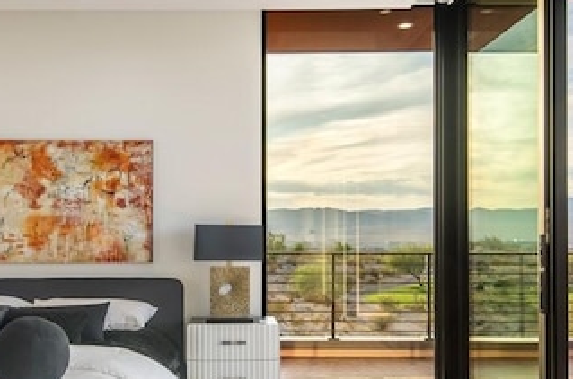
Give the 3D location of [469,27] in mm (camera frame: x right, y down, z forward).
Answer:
(1295, -1148, 4415)

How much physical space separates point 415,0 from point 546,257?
204 cm

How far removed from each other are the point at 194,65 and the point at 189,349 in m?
2.03

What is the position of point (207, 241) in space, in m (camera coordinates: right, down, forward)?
(-0.53, 0.35, 3.86)

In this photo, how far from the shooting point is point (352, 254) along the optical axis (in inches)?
175

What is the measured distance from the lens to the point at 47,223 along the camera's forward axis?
413 centimetres

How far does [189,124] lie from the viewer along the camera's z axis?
14.2 feet

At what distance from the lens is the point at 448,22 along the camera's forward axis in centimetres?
458

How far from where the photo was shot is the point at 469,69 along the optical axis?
439 centimetres

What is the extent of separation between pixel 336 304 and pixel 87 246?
1.90 meters

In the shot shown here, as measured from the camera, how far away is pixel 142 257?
4190 millimetres

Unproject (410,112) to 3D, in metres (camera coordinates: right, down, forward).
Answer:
(0.92, -0.57, 4.56)

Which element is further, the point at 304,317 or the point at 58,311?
the point at 304,317

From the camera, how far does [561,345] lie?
303 centimetres

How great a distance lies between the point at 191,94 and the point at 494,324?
2.60 meters

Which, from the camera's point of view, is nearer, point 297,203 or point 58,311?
point 58,311

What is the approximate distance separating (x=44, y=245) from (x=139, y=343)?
4.02 ft

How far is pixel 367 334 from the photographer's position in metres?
4.50

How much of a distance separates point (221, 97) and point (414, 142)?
1.47m

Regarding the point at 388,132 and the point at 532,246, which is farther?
the point at 388,132

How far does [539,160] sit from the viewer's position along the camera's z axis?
320 centimetres
